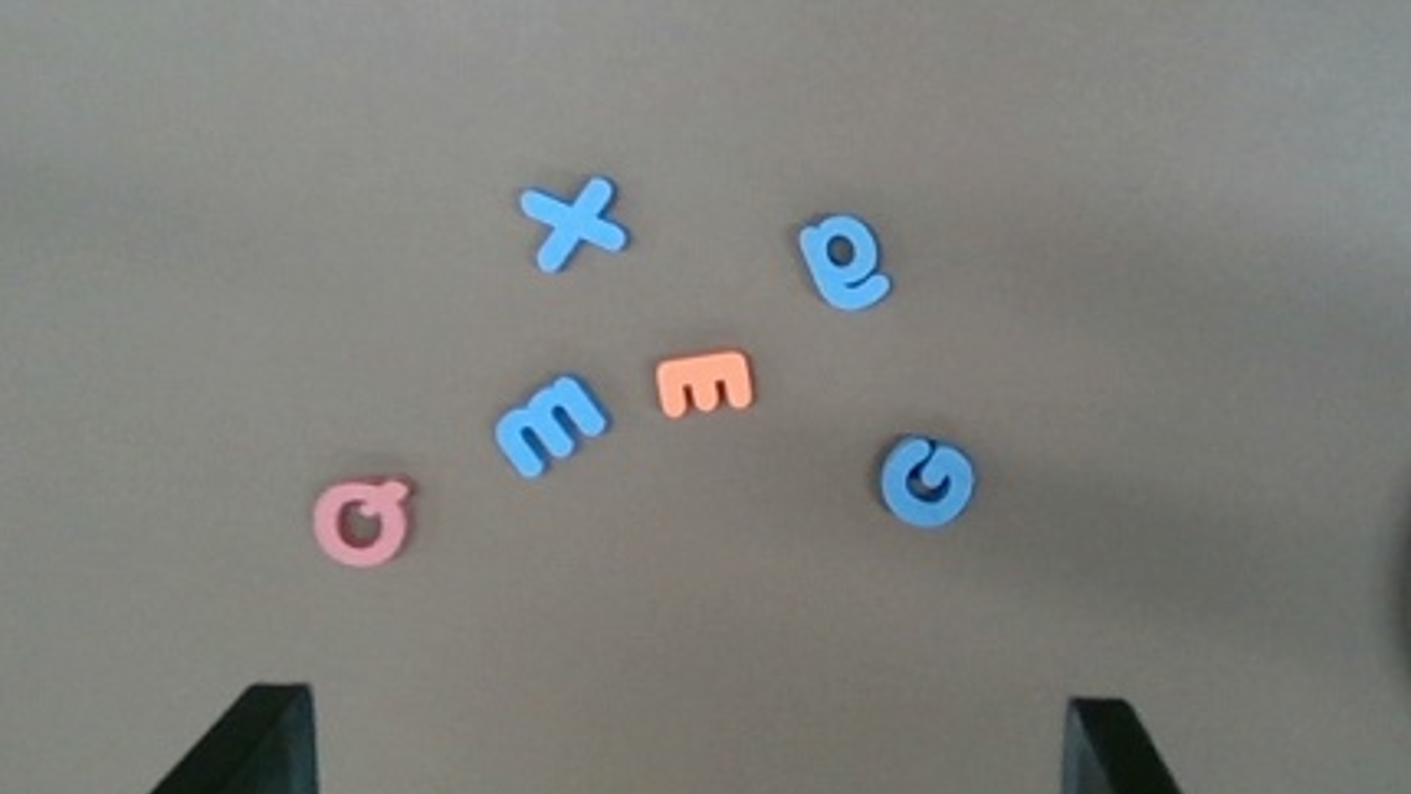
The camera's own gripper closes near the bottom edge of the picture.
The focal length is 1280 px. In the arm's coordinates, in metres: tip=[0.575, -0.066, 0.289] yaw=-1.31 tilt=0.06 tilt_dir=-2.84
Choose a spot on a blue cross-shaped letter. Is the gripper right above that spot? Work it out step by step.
Blue cross-shaped letter: pixel (575, 221)
Spot straight below the gripper: (740, 327)
Gap right in the image ≈ -0.055 m
Gap up in the image ≈ 0.041 m
Image right, in the arm's axes = (cos(yaw), sin(yaw)) = (cos(-1.31), sin(-1.31)) = (0.258, -0.966)
Image up, in the arm's axes = (-sin(yaw), cos(yaw)) = (0.966, 0.258)
Move = gap right · image right + gap up · image up = -0.055 · (0.258, -0.966) + 0.041 · (0.966, 0.258) = (0.025, 0.064) m
New position = tip + move = (0.575, -0.066) + (0.025, 0.064) = (0.600, -0.002) m
Length of the move = √(0.025² + 0.064²) = 0.069 m
Lined up (within 0.02 m)? 0.069 ≥ 0.02, so no
